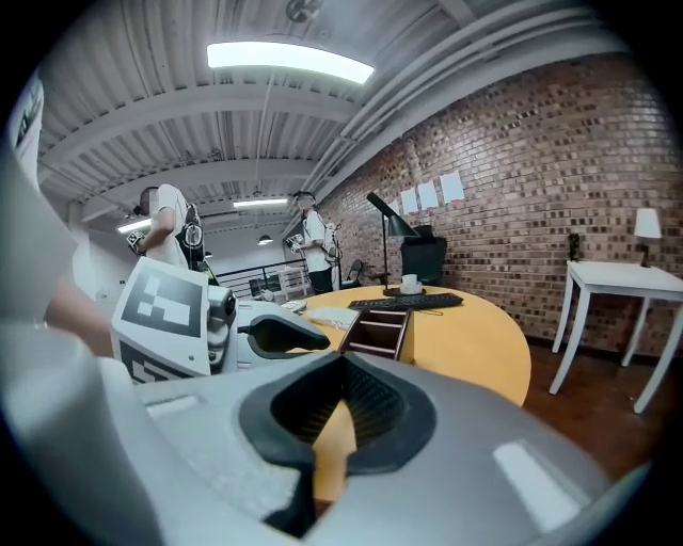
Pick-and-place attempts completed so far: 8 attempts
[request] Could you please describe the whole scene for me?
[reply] A gripper is held over a yellow table with a keyboard, a desk lamp and a dark compartmented box on it, and another gripper with a black-and-white marker is beside it. Two people in light shirts stand in the background of a large room with a brick wall and a white metal ceiling. A small white table with a lamp stands off to the right.
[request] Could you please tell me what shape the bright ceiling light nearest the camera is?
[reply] It is a long, narrow rectangle that looks slightly curved through the lens.
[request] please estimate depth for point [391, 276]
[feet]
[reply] 7.9
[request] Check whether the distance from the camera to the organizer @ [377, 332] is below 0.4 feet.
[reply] No
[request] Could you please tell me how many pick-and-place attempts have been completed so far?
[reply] 8 attempts
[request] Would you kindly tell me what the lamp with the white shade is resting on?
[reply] The lamp with the white shade is on the small white table.
